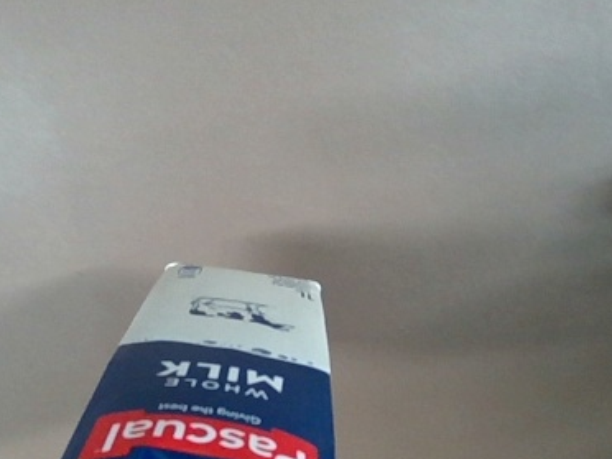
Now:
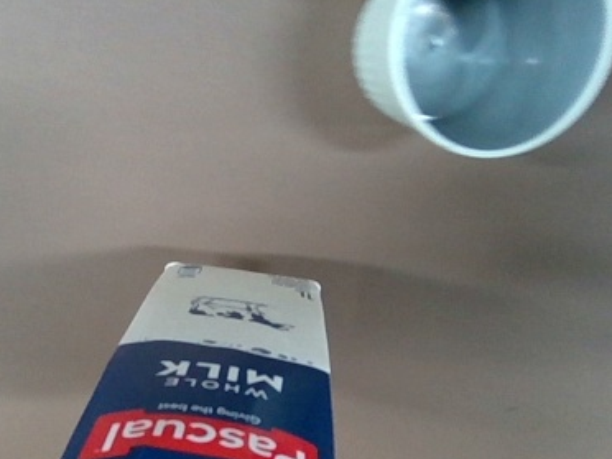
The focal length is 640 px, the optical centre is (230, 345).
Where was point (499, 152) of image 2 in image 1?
out of view
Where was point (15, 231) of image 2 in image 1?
[452, 400]
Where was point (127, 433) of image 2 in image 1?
moved
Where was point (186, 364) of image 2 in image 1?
moved
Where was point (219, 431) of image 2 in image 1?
moved
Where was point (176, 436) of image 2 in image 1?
moved
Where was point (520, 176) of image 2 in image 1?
out of view
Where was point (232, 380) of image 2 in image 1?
moved
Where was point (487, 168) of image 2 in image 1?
out of view
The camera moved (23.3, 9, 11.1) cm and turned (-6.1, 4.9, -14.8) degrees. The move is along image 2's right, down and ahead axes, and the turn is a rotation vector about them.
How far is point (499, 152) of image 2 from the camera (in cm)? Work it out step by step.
Match in image 1: out of view, so can't triangulate
Depth by eye ≈ 25.3 cm
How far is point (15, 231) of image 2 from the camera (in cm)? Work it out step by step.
Match in image 1: (452, 400)
Lens distortion: small
With the camera's turn undone = (452, 400) rotated by (6.1, -4.9, 14.8) degrees = (379, 378)
Disparity in x = 379 - 15 = 364 px
Pixels from centre = 379 - 230 = 149 px
Depth = (focal length × move right - pixels from centre × move ahead) / disparity = (640 × 23.3 - 149 × 11.1) / 364 = (14912 - 1653.9) / 364 = 13258.1 / 364 = 36.4 cm
